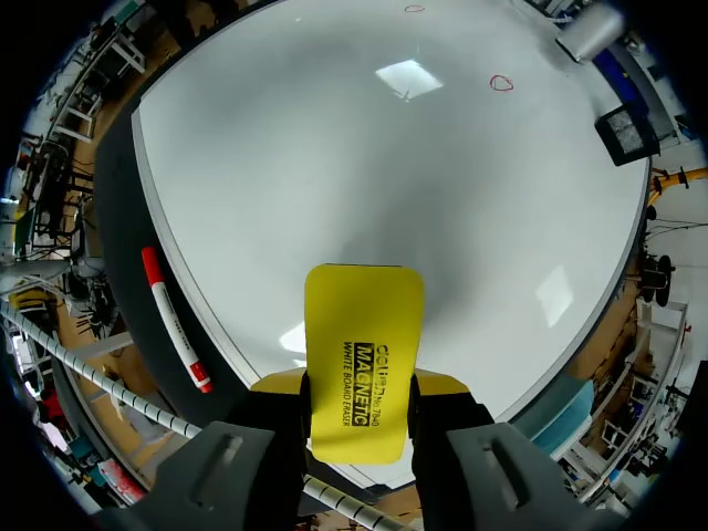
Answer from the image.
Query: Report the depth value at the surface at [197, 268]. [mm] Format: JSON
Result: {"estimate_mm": 151}
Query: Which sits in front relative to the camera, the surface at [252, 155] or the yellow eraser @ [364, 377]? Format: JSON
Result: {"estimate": "yellow eraser @ [364, 377]"}
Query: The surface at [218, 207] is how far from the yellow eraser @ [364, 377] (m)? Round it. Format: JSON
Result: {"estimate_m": 0.16}
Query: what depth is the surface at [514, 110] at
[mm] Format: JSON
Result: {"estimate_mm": 148}
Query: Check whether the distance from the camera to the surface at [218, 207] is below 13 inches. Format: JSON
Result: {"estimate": true}
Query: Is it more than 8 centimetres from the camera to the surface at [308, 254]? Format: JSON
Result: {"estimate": true}
